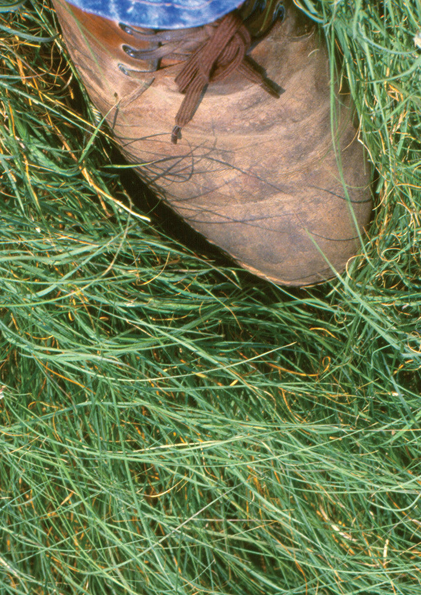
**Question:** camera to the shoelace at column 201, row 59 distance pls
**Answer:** 0.260 meters

